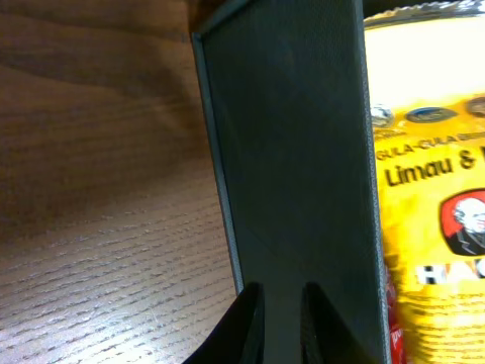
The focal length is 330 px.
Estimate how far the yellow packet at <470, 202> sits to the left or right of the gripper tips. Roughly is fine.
right 67 mm

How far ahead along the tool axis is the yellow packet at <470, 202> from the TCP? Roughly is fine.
about 28 mm

